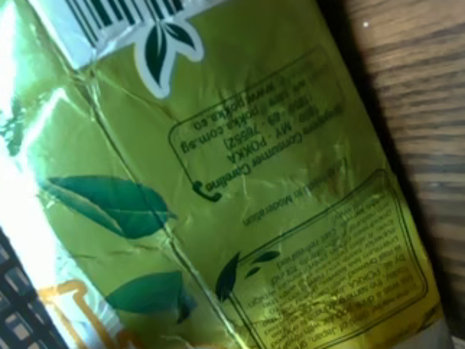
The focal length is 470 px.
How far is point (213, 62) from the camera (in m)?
0.062
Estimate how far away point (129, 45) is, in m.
0.058
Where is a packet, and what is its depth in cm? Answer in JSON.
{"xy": [123, 51], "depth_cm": 5.8}
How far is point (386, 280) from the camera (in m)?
0.080
